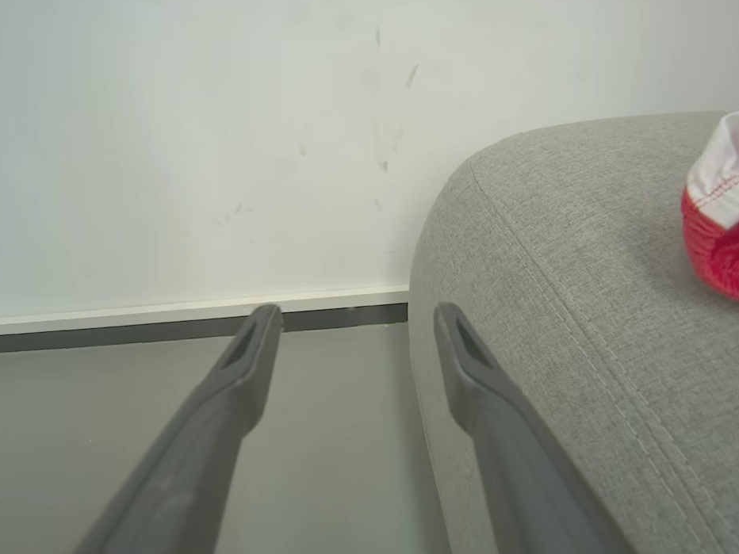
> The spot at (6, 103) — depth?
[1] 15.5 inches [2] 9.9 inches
[1] 15.5 inches
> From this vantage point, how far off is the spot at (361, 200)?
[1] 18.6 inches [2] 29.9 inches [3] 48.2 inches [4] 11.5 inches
[1] 18.6 inches
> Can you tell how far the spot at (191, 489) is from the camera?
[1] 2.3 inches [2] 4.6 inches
[1] 2.3 inches
